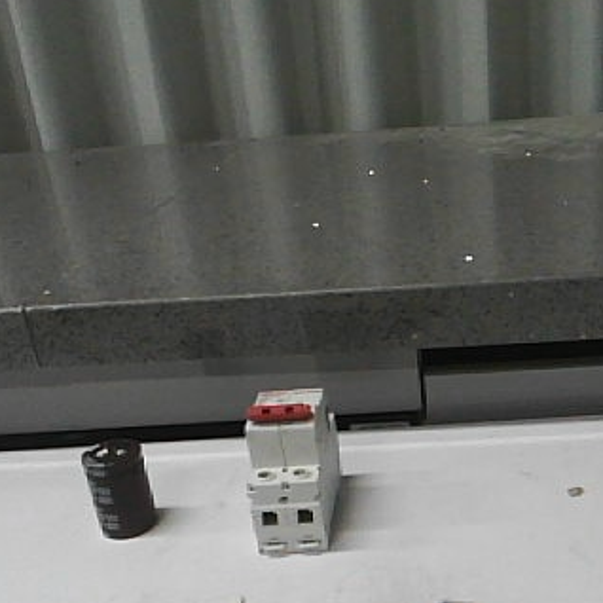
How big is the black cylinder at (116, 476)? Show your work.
Real size ≈ 5.3 cm
Edges: (107, 440), (131, 536)
Size in the image = √((131 - 107)² + (536 - 440)²) = 99 px
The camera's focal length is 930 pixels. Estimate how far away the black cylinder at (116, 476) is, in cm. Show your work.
Depth = focal length × real size / size in the image = 930 × 5.3 / 99 = 49.8 cm
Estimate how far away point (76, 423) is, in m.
0.604
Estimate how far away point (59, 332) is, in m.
0.559
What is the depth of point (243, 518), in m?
0.511
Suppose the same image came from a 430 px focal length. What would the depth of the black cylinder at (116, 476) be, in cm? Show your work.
Depth = focal length × real size / size in the image = 430 × 5.3 / 99 = 23.0 cm
